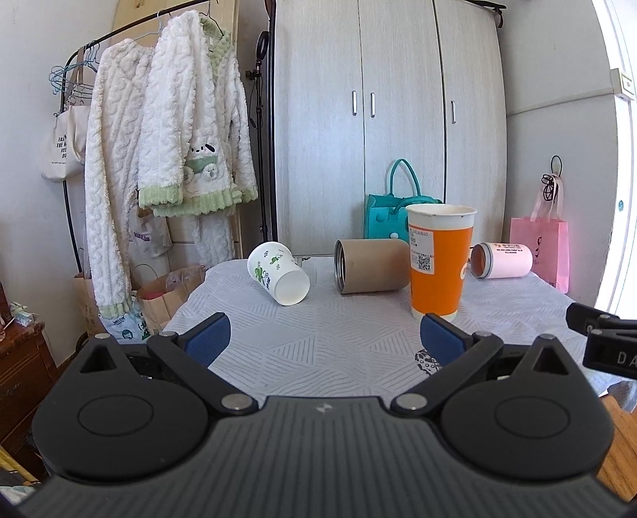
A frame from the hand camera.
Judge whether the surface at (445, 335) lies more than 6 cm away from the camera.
yes
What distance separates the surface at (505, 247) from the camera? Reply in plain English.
The surface at (505, 247) lies at roughly 44.0 cm from the camera.
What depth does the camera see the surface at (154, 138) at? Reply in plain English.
In camera coordinates, the surface at (154, 138) has a depth of 61.2 cm.
